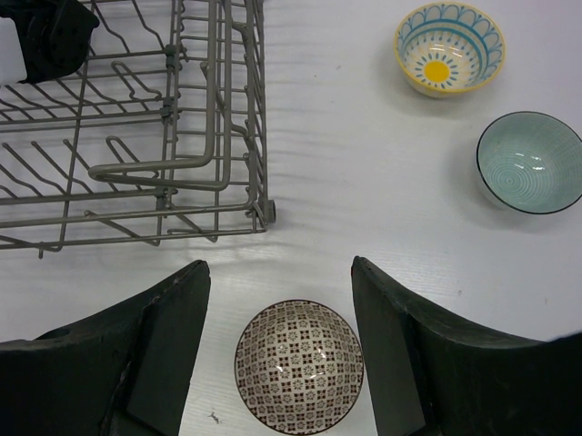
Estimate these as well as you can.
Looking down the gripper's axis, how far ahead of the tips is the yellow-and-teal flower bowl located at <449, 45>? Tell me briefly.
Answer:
Roughly 370 millimeters ahead of the tips.
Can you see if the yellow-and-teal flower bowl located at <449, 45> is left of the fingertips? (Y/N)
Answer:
N
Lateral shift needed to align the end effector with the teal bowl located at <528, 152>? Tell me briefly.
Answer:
Roughly 269 millimeters to the right.
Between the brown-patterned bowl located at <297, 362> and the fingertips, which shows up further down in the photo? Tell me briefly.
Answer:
In the photo, the brown-patterned bowl located at <297, 362> appears further down.
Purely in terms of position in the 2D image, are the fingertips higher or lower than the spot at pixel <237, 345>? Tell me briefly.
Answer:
In the 2D image, the fingertips appear higher than the spot at pixel <237, 345>.
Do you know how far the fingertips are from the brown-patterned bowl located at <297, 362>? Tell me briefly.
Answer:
Looks like 253 millimeters.
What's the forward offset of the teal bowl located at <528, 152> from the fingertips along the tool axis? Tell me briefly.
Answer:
Still 230 millimeters.
